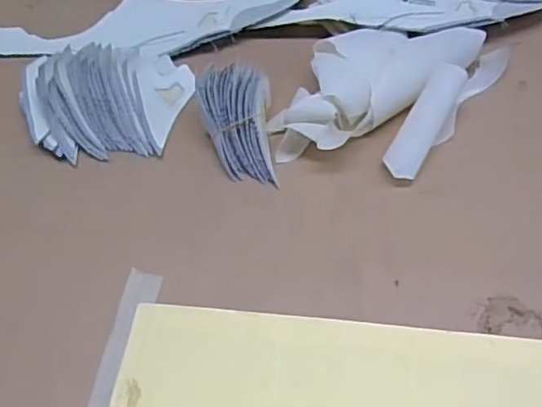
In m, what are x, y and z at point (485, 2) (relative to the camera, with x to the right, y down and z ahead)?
(0.191, -0.179, 0.533)

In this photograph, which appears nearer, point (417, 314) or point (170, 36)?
point (417, 314)

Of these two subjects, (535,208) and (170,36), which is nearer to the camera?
(535,208)

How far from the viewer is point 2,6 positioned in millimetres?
559

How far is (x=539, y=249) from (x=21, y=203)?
37.0 cm

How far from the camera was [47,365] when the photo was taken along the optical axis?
0.38 meters

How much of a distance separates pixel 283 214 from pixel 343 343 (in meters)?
0.11

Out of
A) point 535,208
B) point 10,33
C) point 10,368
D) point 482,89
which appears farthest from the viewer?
point 10,33

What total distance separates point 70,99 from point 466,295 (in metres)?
0.32

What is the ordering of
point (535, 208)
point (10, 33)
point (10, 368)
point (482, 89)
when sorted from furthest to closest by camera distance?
point (10, 33)
point (482, 89)
point (535, 208)
point (10, 368)

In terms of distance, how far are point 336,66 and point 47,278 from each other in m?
0.25

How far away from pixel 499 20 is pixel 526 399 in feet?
1.03

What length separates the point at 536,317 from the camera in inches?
14.94

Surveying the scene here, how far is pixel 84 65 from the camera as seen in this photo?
464 millimetres

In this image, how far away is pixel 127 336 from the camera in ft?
1.27

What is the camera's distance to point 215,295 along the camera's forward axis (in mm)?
400

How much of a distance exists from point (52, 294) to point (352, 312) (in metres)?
0.20

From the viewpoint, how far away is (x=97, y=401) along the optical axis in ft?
1.19

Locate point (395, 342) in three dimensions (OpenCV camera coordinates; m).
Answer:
(0.077, 0.086, 0.372)

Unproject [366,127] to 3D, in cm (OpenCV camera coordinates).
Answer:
(7.2, -5.7, 45.0)

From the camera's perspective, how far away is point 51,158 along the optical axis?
470 millimetres

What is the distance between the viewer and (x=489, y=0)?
53.6 centimetres

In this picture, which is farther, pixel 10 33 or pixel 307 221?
pixel 10 33
